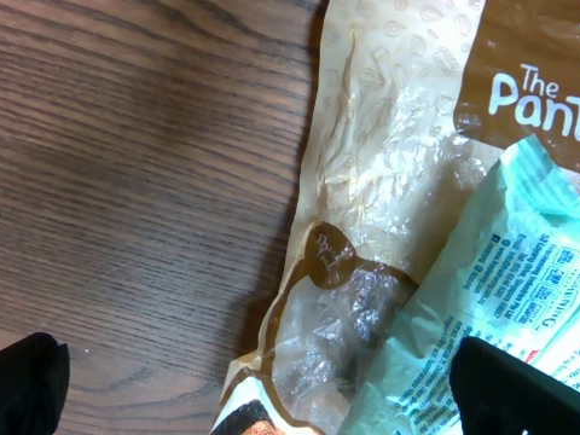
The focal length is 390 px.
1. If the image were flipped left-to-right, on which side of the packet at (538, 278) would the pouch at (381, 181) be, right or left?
right
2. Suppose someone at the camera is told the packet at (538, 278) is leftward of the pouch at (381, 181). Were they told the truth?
no
